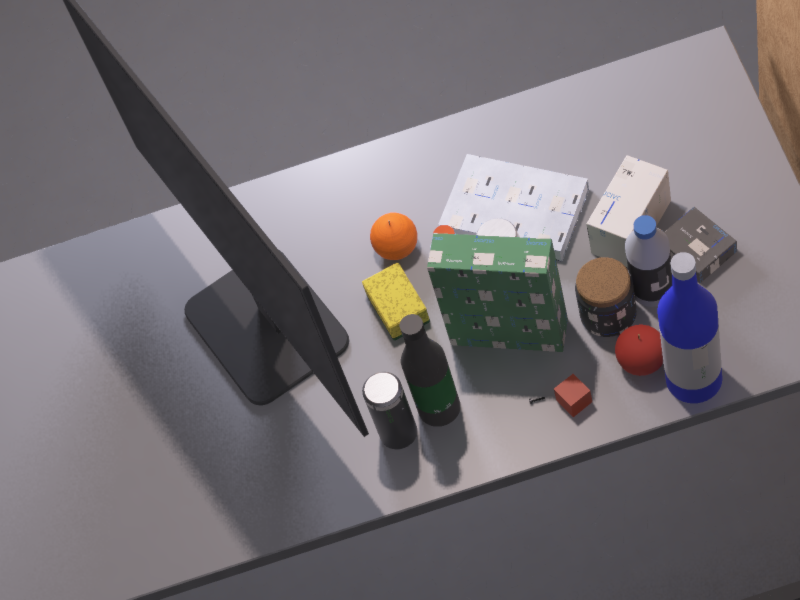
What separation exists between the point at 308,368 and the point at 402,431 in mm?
197

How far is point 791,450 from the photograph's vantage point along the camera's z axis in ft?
10.947

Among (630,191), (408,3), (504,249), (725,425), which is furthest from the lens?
(408,3)

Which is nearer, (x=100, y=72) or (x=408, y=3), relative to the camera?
(x=100, y=72)

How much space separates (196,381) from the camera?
2.790 metres

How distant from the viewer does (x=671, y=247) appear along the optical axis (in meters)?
2.733

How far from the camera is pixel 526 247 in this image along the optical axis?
8.396 ft

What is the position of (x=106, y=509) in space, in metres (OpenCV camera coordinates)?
(-0.406, 0.290, 2.710)

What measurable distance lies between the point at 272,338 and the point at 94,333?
27.4 centimetres

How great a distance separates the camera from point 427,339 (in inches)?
99.77

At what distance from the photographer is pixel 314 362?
253.8 centimetres

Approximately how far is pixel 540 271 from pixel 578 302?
154mm

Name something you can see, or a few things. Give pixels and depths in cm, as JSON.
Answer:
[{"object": "jar", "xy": [605, 297], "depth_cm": 263.4}, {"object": "box", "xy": [701, 242], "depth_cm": 272.9}]

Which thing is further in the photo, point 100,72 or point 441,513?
point 441,513

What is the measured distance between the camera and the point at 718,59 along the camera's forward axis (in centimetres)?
291.8

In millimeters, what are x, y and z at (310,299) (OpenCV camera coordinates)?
(-103, -1, 2261)

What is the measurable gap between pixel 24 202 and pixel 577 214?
4.836 feet

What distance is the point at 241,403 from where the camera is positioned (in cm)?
275.9
